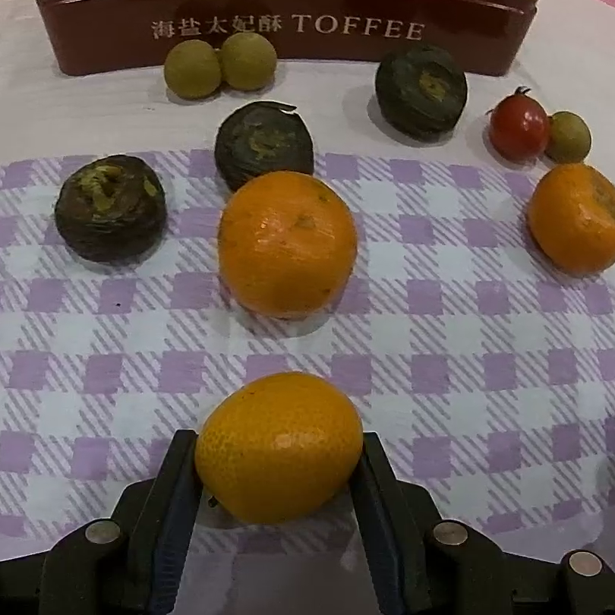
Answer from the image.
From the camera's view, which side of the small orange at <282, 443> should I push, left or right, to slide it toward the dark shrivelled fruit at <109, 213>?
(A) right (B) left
(A) right
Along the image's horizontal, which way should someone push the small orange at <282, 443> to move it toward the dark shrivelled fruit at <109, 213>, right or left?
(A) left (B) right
(A) left
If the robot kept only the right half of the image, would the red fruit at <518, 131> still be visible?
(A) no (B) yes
(B) yes
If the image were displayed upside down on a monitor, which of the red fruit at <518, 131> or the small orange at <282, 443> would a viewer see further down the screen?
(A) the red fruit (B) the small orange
(A) the red fruit
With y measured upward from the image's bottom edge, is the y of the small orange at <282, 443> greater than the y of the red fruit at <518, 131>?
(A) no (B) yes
(A) no
